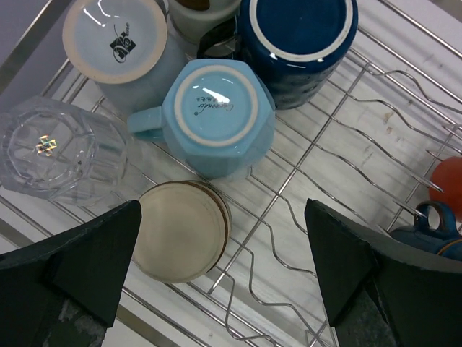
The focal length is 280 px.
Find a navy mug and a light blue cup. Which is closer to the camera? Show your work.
Navy mug: at (294, 41), depth ≈ 19.0 cm
Light blue cup: at (214, 119), depth ≈ 16.1 cm
Compare the depths: 16.1 < 19.0
Closer to the camera: light blue cup
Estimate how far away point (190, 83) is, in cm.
16.2
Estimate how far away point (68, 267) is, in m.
0.087
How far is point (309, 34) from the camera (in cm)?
19.1
